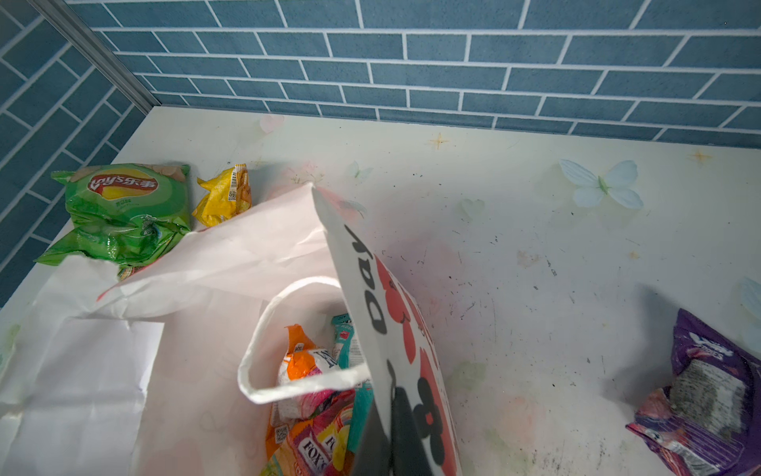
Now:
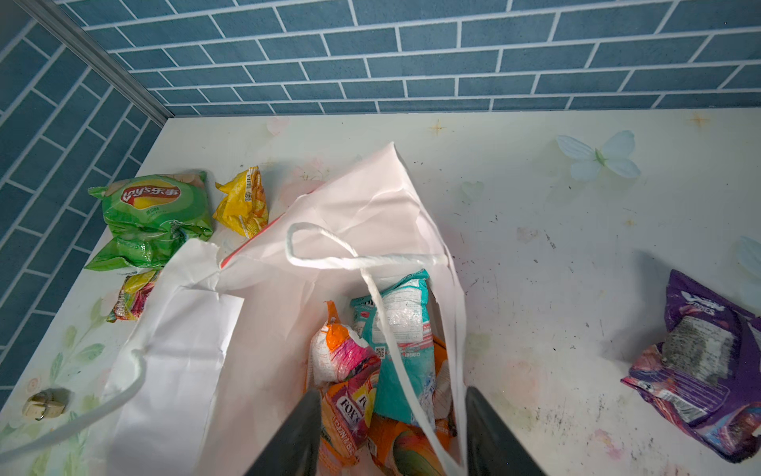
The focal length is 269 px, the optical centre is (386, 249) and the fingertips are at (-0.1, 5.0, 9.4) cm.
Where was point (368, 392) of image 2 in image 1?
[337, 431]
